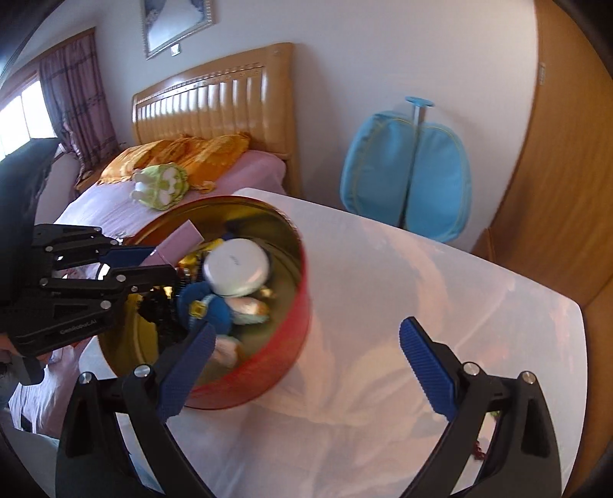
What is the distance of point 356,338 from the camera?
0.251 meters

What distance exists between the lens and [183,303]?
22.3cm

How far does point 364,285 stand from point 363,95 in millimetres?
917

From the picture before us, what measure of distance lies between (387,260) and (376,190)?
45.0cm

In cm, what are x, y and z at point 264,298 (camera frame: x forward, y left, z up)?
(29.1, 5.6, -5.5)

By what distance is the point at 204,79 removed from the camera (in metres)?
0.988

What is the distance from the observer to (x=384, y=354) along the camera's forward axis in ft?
0.771

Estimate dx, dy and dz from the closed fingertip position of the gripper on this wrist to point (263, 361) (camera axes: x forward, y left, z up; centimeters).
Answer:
(3.6, 3.6, -4.5)

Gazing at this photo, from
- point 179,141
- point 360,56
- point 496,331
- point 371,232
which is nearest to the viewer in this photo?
point 496,331

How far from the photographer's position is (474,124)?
0.665 meters

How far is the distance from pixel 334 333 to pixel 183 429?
211 millimetres

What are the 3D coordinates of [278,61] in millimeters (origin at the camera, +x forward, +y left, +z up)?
(787, 140, 876)

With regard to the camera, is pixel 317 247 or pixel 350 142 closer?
pixel 317 247

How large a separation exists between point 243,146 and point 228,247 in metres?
0.997

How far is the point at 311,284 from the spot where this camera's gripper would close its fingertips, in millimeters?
177

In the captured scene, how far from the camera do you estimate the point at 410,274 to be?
0.309 meters

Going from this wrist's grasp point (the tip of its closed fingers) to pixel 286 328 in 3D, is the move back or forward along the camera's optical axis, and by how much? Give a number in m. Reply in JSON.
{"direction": "forward", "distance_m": 0.050}

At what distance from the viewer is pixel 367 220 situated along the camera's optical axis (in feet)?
1.274

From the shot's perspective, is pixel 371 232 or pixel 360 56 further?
pixel 360 56

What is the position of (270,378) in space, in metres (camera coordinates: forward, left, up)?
(0.197, 0.037, -0.116)

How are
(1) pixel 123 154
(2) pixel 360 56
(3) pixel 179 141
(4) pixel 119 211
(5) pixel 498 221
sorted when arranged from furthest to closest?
(1) pixel 123 154
(3) pixel 179 141
(4) pixel 119 211
(5) pixel 498 221
(2) pixel 360 56

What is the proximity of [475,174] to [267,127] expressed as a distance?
3.305 ft

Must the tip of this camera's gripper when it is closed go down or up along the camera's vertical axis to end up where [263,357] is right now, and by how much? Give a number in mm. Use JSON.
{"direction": "down", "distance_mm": 40}

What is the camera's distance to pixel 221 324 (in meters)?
0.228

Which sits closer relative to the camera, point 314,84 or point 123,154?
point 314,84

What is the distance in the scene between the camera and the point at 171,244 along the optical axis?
161 millimetres

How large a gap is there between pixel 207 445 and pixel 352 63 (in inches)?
46.96
